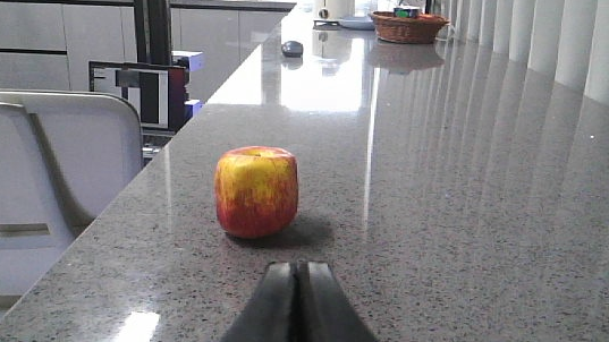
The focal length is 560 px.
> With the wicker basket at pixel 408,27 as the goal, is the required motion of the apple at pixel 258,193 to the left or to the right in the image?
right
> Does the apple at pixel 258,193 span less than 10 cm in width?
Yes
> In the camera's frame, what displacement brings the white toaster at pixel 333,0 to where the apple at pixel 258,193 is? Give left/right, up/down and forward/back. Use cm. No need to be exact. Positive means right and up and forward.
[-17, -64, -175]
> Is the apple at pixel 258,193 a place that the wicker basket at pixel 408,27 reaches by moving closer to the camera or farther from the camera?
closer
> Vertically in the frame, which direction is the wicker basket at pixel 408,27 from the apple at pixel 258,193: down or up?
up
